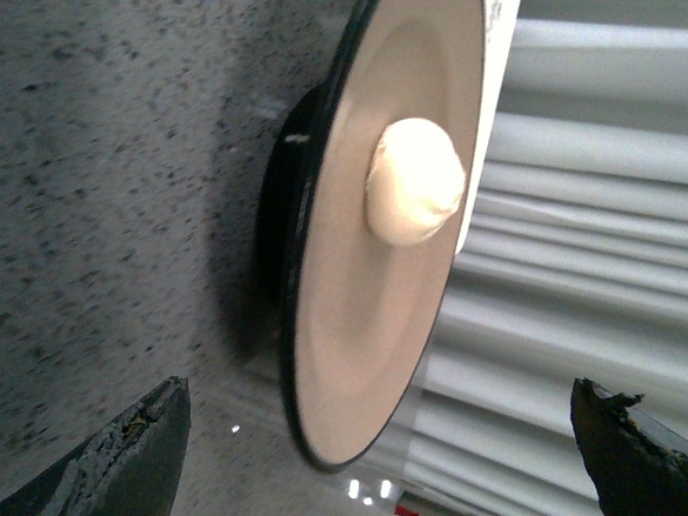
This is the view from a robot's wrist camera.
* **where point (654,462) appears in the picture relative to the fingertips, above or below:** below
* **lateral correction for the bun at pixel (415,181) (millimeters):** 26 right
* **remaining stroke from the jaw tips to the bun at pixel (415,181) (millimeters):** 116
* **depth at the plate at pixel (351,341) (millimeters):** 237
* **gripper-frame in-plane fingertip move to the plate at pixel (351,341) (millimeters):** 1 right, 72 down
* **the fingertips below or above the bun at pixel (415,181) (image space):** below
